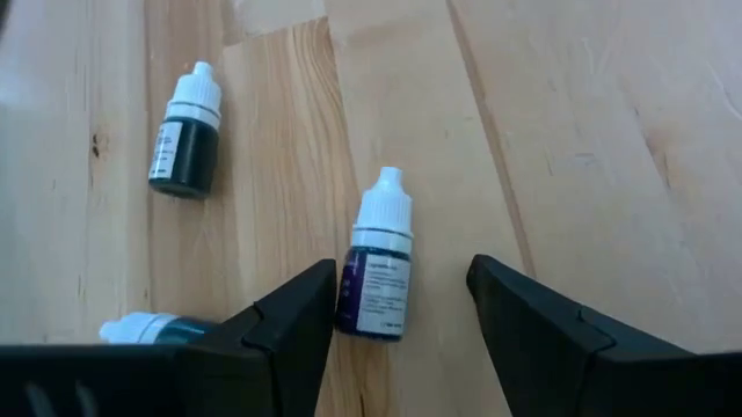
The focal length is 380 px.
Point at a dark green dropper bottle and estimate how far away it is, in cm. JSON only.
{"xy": [186, 127], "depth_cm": 11.0}
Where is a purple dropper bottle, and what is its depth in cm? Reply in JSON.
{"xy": [377, 272], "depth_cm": 9.5}
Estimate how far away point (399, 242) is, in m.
0.098
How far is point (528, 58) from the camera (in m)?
0.108
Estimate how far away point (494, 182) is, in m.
0.105
